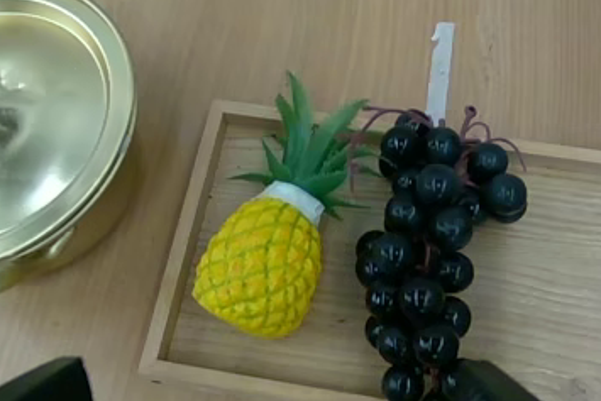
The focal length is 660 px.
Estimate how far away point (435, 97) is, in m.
0.407
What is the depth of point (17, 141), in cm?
31.8
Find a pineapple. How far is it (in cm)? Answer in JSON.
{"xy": [259, 268], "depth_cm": 30.0}
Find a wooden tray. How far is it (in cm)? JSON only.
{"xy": [567, 298], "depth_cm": 34.9}
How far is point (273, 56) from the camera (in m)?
0.422
